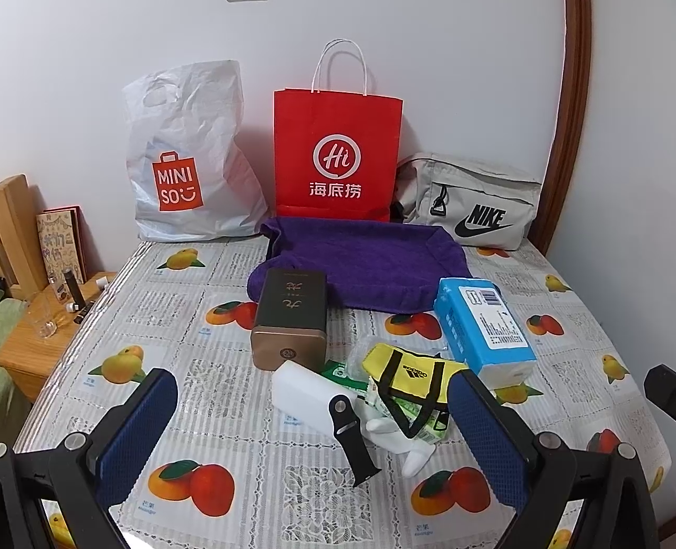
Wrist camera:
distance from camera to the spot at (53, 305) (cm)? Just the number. 59.2
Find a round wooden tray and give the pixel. Can't see any round wooden tray
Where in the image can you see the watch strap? (352, 440)
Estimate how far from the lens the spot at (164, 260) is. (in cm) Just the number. 51.3
